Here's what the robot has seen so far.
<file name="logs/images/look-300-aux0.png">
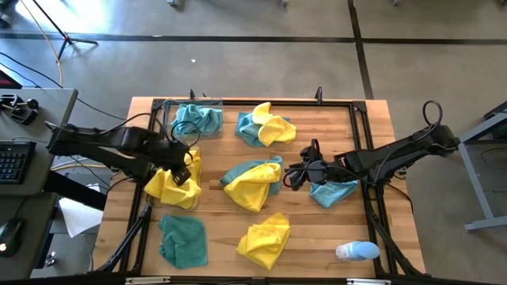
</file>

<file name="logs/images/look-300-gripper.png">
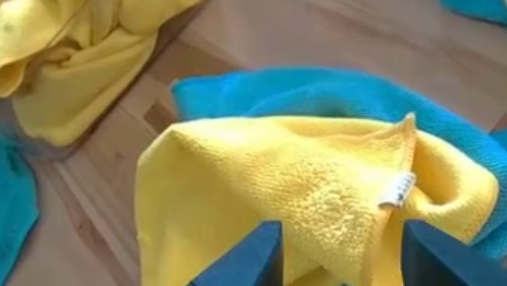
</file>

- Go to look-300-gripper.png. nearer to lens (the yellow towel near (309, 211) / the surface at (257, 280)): The surface at (257, 280).
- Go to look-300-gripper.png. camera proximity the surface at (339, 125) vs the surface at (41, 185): The surface at (339, 125).
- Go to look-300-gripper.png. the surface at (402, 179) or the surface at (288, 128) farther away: The surface at (288, 128).
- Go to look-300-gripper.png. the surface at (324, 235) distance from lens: 22.0 cm.
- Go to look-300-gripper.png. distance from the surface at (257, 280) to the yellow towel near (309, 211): 15.8 cm.
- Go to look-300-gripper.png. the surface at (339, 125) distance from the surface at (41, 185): 31.4 cm.
